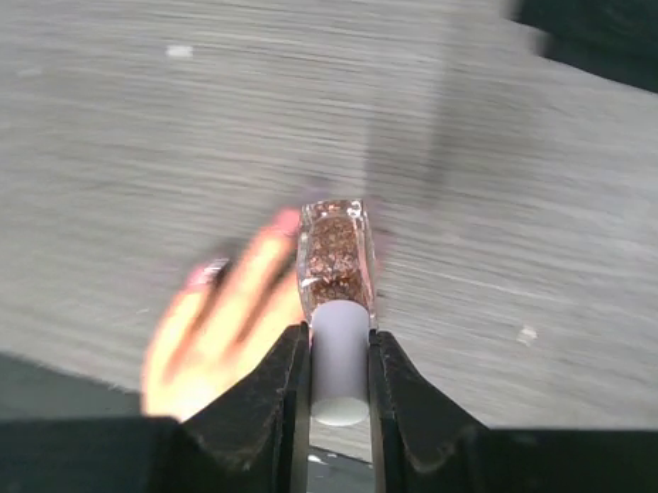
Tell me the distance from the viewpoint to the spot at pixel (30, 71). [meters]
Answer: around 0.257m
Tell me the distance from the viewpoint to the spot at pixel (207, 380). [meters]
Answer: around 0.251m
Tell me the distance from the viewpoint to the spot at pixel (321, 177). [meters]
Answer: around 0.231m
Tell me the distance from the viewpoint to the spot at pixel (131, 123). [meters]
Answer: around 0.251m
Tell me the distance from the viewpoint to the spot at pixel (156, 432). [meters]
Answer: around 0.036m
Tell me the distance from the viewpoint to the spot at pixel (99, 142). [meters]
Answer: around 0.260m
